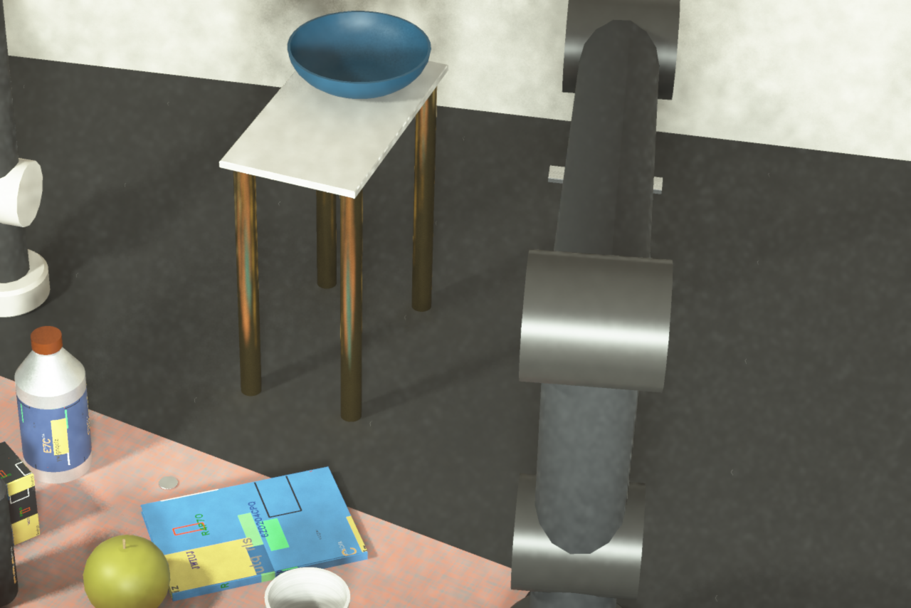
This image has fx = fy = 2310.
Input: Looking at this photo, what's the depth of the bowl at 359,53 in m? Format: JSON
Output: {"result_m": 2.43}
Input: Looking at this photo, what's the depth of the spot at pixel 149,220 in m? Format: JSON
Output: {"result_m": 2.71}
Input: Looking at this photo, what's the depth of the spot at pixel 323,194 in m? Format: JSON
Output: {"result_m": 2.53}
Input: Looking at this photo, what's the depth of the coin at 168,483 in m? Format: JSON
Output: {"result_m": 2.33}
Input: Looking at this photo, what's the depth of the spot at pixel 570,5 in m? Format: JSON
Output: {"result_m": 2.31}
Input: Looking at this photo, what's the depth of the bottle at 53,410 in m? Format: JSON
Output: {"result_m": 2.27}
